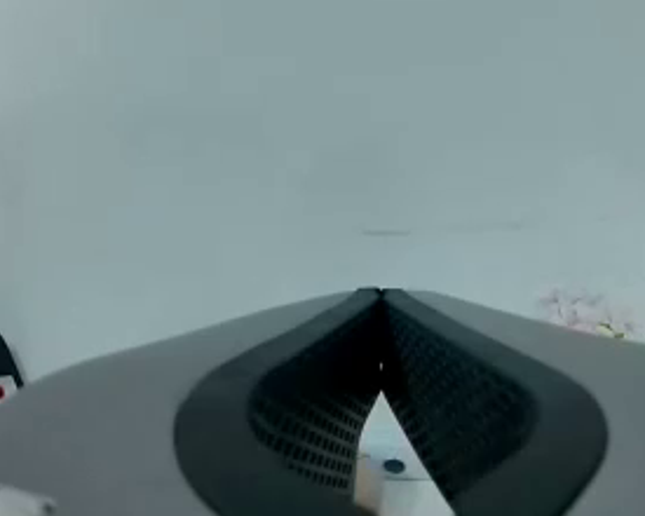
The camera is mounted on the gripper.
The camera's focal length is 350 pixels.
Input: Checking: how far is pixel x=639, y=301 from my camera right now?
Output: 0.579 m
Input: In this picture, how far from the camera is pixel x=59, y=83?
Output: 0.772 m
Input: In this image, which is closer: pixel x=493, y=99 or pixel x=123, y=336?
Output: Pixel x=493, y=99
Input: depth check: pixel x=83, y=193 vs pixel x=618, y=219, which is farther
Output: Pixel x=83, y=193
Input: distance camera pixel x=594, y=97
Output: 0.546 m
